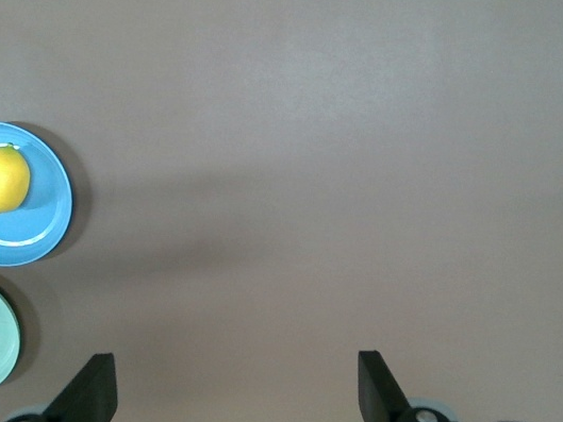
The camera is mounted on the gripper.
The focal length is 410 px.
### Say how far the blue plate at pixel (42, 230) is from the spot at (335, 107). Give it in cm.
44.1

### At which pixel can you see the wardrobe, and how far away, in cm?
No wardrobe in view.

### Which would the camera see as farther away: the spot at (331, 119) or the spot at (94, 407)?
spot at (331, 119)

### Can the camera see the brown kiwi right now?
No.

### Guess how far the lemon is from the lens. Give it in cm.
49.4

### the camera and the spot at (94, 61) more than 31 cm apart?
Yes.

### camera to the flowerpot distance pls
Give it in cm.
Not in this picture.

